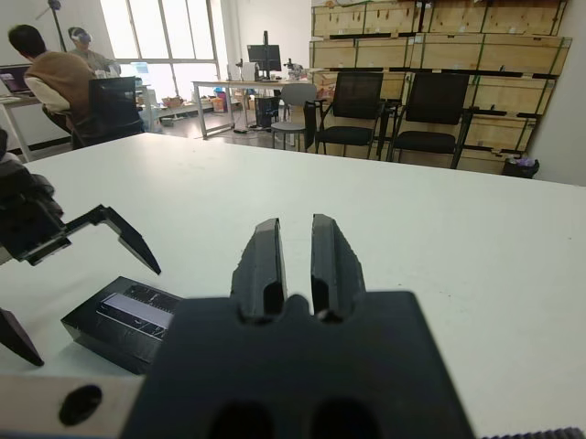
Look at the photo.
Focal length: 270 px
the box located at [120, 320] z distance from camera	21 centimeters
the surface at [430, 14]/the seated person located at [65, 74] farther from lens	the surface at [430, 14]
the surface at [512, 137] distance from viewpoint	221 centimeters
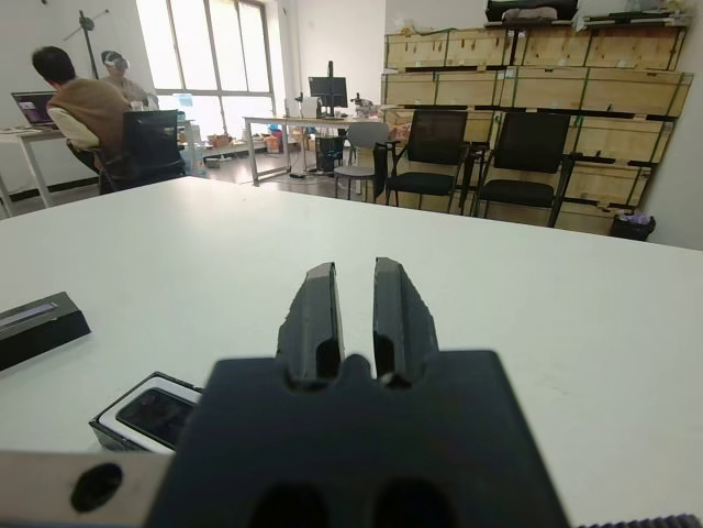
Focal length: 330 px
the person located at [78, 106] z distance from camera	184 centimeters
the surface at [24, 283]/the surface at [78, 191] farther from lens	the surface at [78, 191]
the surface at [149, 242] distance from viewpoint	50 centimeters
